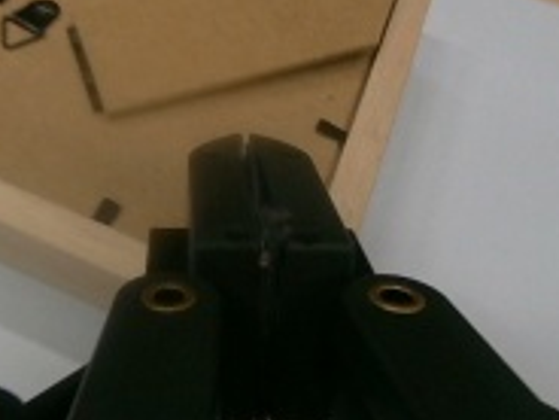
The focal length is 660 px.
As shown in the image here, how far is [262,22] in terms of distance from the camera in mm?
170

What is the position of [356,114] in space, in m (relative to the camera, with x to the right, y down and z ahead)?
(0.018, -0.023, 0.161)

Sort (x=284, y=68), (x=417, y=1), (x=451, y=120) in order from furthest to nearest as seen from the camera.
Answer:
1. (x=451, y=120)
2. (x=417, y=1)
3. (x=284, y=68)

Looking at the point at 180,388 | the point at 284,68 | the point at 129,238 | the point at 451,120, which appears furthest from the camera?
the point at 451,120

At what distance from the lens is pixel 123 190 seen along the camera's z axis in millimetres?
141

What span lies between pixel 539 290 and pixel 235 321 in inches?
5.00

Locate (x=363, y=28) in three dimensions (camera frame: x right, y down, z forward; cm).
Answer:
(2.1, -4.7, 17.3)

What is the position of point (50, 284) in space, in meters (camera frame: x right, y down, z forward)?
(-0.053, 0.017, 0.148)

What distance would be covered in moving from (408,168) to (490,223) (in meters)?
0.026

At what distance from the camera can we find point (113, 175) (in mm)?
143

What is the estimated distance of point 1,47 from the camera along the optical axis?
0.505ft

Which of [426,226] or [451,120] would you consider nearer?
[426,226]

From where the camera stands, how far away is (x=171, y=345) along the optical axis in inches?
2.50

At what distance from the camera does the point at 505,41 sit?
23.1cm

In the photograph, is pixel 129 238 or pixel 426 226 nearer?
pixel 129 238

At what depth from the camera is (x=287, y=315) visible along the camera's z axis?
7.9 centimetres

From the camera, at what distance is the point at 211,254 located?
3.00 inches

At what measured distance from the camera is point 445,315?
0.239 ft

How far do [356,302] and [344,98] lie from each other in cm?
10.0

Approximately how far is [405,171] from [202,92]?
0.220 ft

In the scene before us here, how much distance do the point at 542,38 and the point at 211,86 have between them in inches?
5.22

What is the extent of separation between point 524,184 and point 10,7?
15.1 cm
